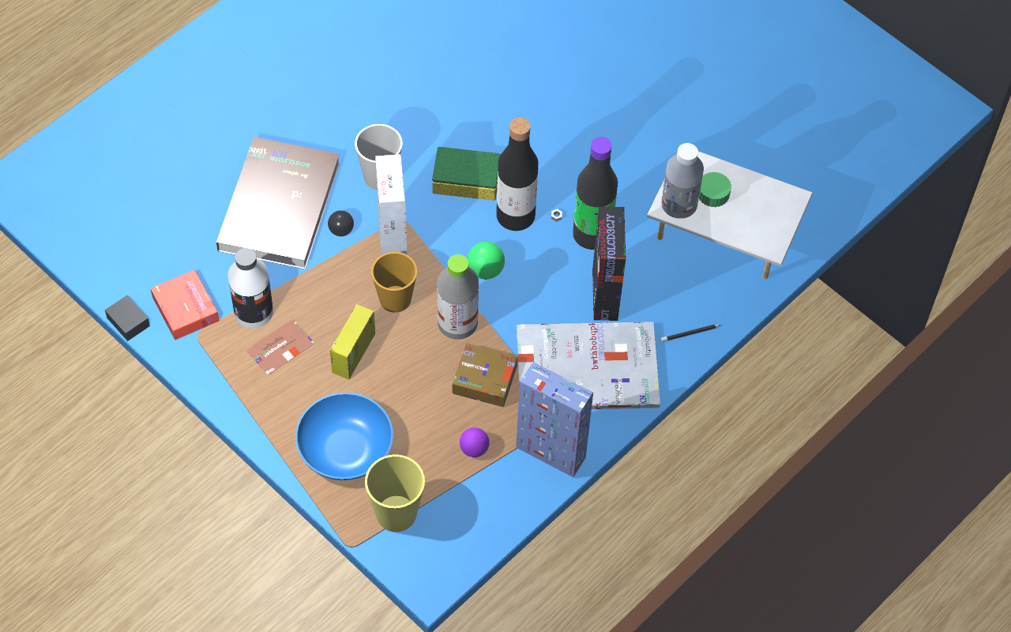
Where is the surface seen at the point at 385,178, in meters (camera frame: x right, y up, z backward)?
(-0.175, 0.200, -3.126)

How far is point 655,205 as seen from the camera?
324.7 cm

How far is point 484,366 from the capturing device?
3140mm

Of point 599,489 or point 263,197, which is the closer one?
point 263,197

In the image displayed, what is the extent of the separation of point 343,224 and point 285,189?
4.54 inches

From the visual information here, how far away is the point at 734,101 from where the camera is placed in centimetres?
343.8

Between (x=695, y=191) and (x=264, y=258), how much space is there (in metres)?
0.66

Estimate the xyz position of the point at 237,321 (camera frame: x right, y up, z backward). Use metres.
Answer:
(-0.398, -0.008, -3.204)

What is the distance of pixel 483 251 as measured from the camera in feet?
10.54

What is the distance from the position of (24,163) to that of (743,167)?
3.647 ft

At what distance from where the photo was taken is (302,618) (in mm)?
3778

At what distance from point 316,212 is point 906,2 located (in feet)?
3.28

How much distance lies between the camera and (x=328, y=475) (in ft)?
9.95

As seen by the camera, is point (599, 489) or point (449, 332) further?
point (599, 489)

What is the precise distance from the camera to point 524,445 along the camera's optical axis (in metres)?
3.09

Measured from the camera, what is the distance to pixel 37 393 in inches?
157.40

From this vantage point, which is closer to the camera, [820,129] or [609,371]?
[609,371]
